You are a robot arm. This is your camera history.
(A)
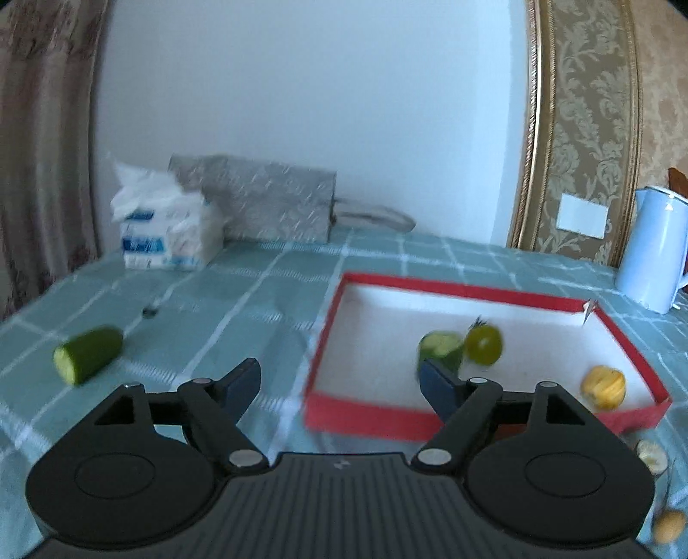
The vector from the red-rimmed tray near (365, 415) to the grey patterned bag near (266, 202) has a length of 15.8 inches.
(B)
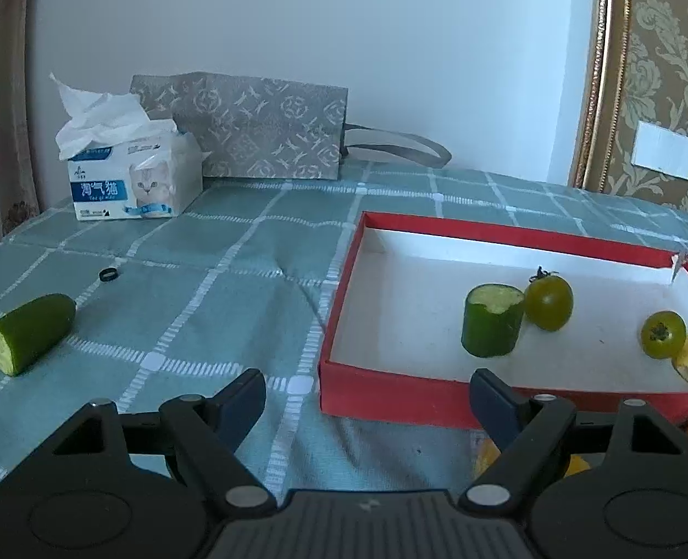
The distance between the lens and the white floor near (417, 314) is 10.4 inches.
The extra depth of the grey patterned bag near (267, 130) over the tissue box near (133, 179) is 4.4 inches.
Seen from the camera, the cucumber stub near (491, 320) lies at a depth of 8.2 inches.
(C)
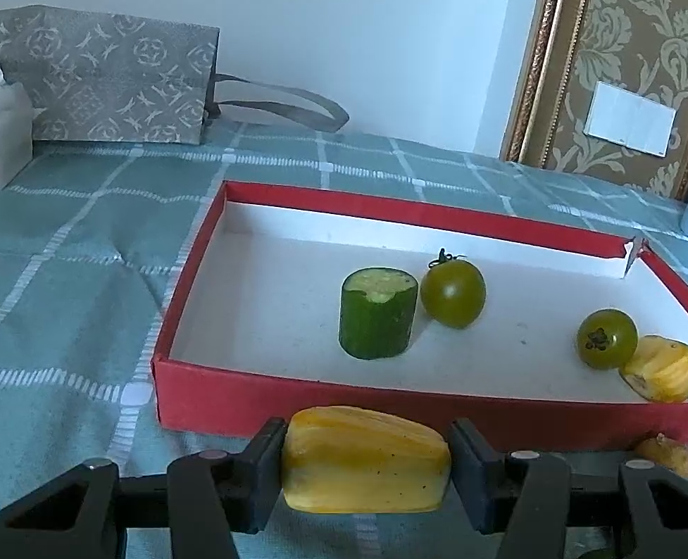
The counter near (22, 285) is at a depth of 9.9 inches.
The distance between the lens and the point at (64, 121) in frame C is 17.1 inches.
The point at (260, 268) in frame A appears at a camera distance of 16.4 inches.
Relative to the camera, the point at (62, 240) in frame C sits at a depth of 11.8 inches.
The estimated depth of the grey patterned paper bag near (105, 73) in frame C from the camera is 17.3 inches.
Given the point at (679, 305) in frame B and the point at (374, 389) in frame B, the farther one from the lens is the point at (679, 305) in frame B.
